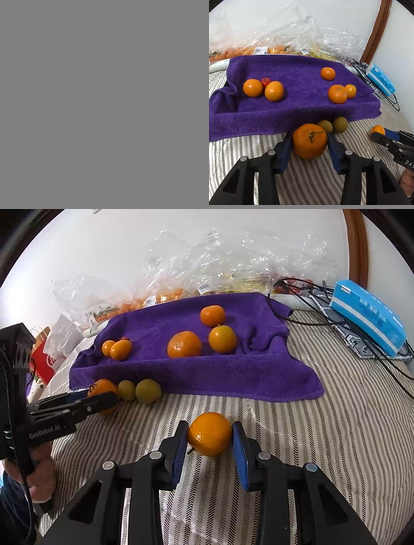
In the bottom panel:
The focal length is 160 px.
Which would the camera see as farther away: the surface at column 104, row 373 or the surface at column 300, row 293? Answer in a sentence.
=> The farther one is the surface at column 300, row 293.
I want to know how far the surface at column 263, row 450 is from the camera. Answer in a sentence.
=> The camera is 11.5 cm from the surface at column 263, row 450.
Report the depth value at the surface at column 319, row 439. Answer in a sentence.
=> The camera is 10.8 cm from the surface at column 319, row 439.
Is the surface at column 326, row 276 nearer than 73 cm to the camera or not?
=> yes
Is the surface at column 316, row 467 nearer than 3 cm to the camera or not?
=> no
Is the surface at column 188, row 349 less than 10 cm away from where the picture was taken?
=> no
